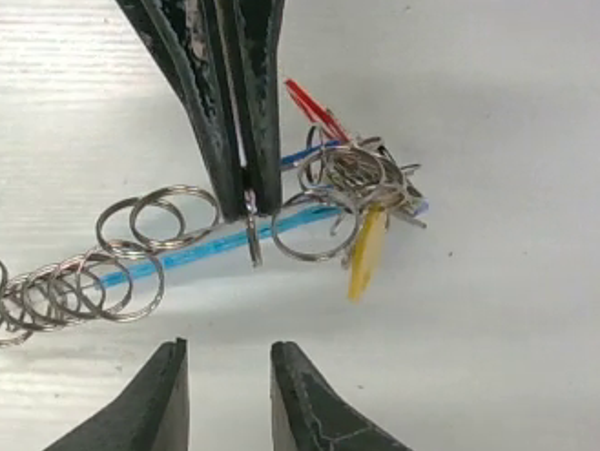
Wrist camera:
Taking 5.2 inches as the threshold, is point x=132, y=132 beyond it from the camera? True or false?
true
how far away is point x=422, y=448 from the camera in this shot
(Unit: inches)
12.5 inches
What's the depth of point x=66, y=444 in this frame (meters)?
0.088 meters
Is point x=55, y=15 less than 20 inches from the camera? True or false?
true
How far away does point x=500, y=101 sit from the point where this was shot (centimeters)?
32.1 centimeters
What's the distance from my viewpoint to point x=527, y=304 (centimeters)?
32.3 centimeters
